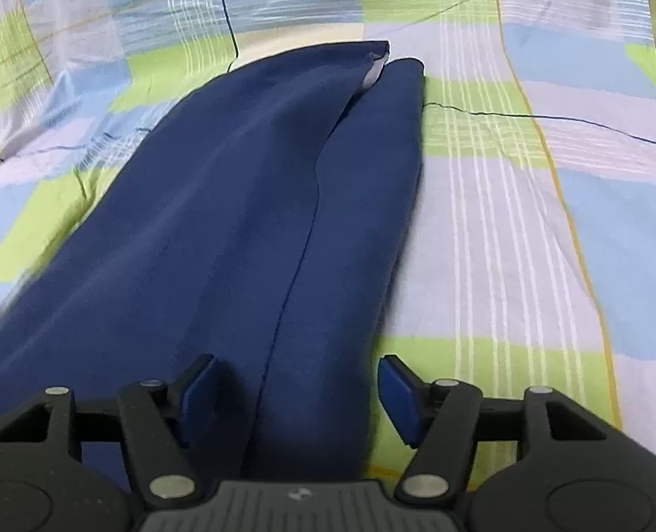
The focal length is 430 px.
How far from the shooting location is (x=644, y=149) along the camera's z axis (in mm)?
264

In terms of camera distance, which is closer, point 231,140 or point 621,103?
point 231,140

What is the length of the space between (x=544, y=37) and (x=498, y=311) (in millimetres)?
393

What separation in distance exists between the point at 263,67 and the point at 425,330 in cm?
28.6

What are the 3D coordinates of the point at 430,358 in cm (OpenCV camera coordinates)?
(4.6, 4.1, 18.8)

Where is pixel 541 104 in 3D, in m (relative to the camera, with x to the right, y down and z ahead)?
(0.183, -0.136, 0.323)

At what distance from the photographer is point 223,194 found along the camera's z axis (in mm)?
228

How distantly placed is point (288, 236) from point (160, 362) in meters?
0.091

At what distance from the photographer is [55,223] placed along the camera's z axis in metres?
0.328

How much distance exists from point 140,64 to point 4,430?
622 millimetres

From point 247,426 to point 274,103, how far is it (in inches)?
8.71

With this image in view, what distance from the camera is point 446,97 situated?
352 mm

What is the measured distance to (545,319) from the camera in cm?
18.9

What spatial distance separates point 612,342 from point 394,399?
13.2cm

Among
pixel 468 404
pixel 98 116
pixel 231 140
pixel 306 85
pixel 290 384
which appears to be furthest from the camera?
pixel 98 116

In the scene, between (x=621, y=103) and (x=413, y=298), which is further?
(x=621, y=103)

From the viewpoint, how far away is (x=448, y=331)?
196mm

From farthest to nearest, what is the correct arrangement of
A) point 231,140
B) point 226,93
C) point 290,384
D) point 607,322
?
point 226,93 > point 231,140 > point 607,322 > point 290,384

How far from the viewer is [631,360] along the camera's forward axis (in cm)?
16.3

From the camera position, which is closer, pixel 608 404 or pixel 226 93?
pixel 608 404

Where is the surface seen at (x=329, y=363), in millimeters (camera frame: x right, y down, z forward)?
(1, 34, 152)

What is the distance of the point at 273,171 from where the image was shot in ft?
0.792

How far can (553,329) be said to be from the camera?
18.4 centimetres
